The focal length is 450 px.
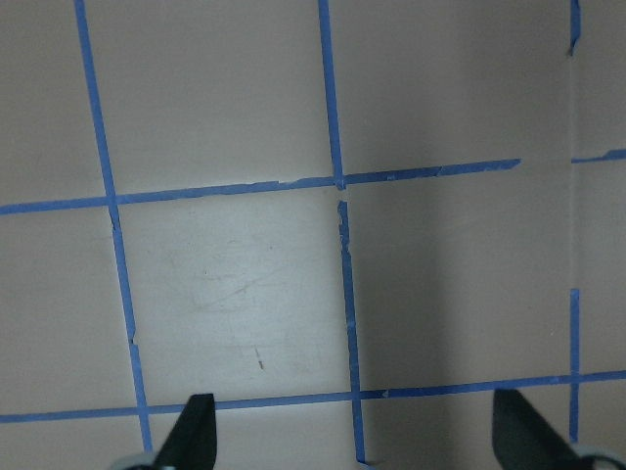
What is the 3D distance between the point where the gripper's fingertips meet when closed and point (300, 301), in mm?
335

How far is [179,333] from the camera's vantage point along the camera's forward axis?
0.502 m

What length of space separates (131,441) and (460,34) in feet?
1.859

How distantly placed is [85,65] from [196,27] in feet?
0.393

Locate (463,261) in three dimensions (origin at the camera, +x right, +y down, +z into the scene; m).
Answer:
(0.157, 0.027, 0.484)

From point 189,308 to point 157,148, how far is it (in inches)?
6.87

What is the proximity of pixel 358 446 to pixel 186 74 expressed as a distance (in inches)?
17.54

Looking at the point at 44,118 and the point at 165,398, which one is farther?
the point at 165,398

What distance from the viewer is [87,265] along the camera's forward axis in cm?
49.2

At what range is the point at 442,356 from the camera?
0.500 m

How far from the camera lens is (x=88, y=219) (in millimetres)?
484

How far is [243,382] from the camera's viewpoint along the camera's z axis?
0.509 m

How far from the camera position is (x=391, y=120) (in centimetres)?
46.3

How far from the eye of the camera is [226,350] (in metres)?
0.503

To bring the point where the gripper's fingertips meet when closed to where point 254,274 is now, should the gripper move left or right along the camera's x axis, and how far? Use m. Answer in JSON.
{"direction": "left", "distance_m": 0.078}

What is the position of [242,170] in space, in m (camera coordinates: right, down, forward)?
(-0.077, -0.069, 0.474)

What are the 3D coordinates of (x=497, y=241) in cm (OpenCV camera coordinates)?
(19.2, 0.5, 48.0)

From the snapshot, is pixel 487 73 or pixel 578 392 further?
pixel 578 392

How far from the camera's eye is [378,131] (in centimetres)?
46.5

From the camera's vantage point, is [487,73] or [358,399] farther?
[358,399]

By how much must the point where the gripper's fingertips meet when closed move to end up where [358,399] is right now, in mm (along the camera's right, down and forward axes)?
(35, 125, 349)

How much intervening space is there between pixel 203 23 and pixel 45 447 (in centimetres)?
50.7

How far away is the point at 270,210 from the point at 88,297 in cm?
22.3

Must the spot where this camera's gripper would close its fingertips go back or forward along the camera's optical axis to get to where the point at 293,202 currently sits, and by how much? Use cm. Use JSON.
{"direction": "forward", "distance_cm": 31.7}

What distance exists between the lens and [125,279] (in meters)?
0.493
